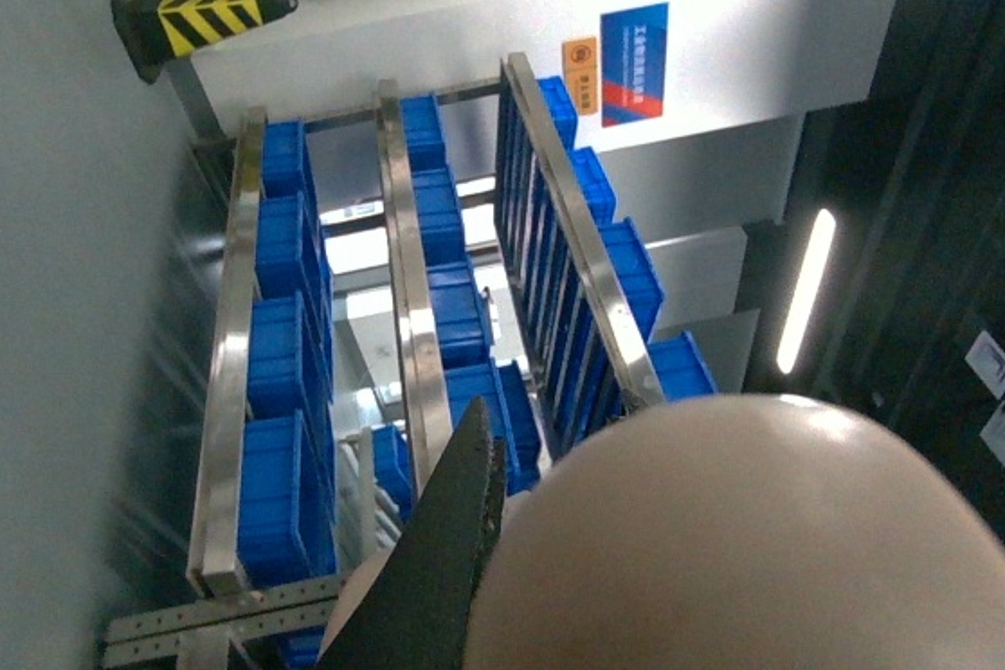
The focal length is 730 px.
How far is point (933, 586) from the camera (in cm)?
6.3
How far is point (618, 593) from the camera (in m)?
0.068
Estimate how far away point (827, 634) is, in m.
0.062
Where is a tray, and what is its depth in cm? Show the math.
Pixel: (733, 544)
Opposite edges: (503, 532), (991, 532)
Size in pixels = 991 - 503 = 488 px
Physical size ≈ 4.8 cm
Depth = focal length * physical size / size in pixels = 730 * 4.8 / 488 = 7.2 cm
